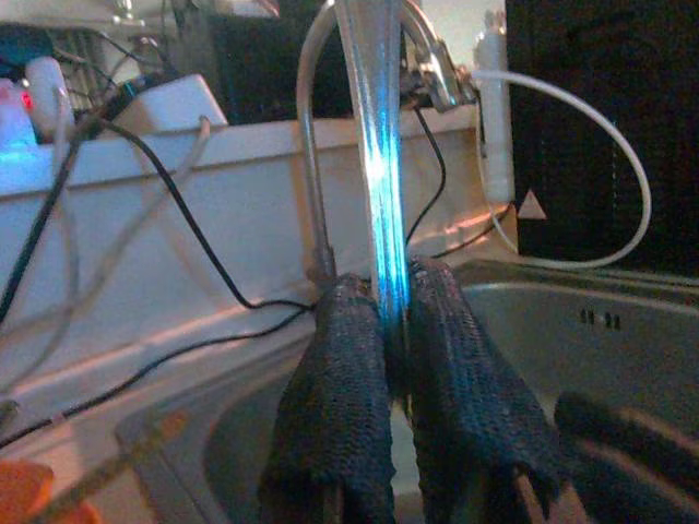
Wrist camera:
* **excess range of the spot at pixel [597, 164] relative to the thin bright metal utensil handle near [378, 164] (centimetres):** 45.5
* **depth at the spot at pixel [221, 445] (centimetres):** 37.4
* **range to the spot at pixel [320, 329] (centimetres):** 7.9
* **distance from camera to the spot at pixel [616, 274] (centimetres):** 56.2
